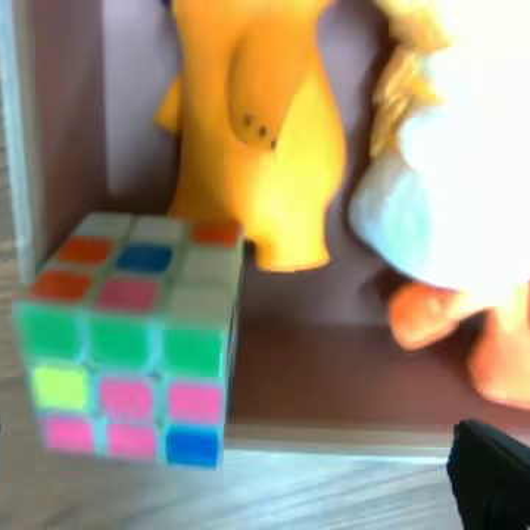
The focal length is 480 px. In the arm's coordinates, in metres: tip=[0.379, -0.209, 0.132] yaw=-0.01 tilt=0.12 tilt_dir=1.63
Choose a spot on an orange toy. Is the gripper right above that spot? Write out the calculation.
Orange toy: at (248, 109)
Where the gripper would land: (223, 362)
Error right in the image ≈ 0.006 m
Error up in the image ≈ 0.061 m
Image right, in the arm's axes = (cos(yaw), sin(yaw)) = (cos(-0.01), sin(-0.01)) = (1.000, -0.010)
Image up, in the arm's axes = (-sin(yaw), cos(yaw)) = (0.010, 1.000)
Move = error right × image right + error up × image up = 0.006 × (1.000, -0.010) + 0.061 × (0.010, 1.000) = (0.007, 0.061) m
Goal = tip + move = (0.379, -0.209) + (0.007, 0.061) = (0.386, -0.148) m
Length of the move = √(0.007² + 0.061²) = 0.061 m
Lined up (within 0.02 m)? 0.061 ≥ 0.02, so no
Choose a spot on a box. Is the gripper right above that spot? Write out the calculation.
Box: at (336, 396)
Where the gripper would land: (223, 362)
Error right in the image ≈ 0.043 m
Error up in the image ≈ -0.046 m
Image right, in the arm's axes = (cos(yaw), sin(yaw)) = (cos(-0.01), sin(-0.01)) = (1.000, -0.010)
Image up, in the arm's axes = (-sin(yaw), cos(yaw)) = (0.010, 1.000)
Move = error right × image right + error up × image up = 0.043 × (1.000, -0.010) + (-0.046) × (0.010, 1.000) = (0.043, -0.046) m
Goal = tip + move = (0.379, -0.209) + (0.043, -0.046) = (0.422, -0.255) m
Length of the move = √(0.043² + (-0.046)²) = 0.063 m
Lined up (within 0.02 m)? 0.063 ≥ 0.02, so no
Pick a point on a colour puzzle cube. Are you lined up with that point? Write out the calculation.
Colour puzzle cube: at (124, 314)
Where the gripper would land: (223, 362)
Error right in the image ≈ -0.025 m
Error up in the image ≈ 0.012 m
Image right, in the arm's axes = (cos(yaw), sin(yaw)) = (cos(-0.01), sin(-0.01)) = (1.000, -0.010)
Image up, in the arm's axes = (-sin(yaw), cos(yaw)) = (0.010, 1.000)
Move = error right × image right + error up × image up = -0.025 × (1.000, -0.010) + 0.012 × (0.010, 1.000) = (-0.025, 0.012) m
Goal = tip + move = (0.379, -0.209) + (-0.025, 0.012) = (0.354, -0.197) m
Length of the move = √((-0.025)² + 0.012²) = 0.028 m
Lined up (within 0.02 m)? 0.028 ≥ 0.02, so no
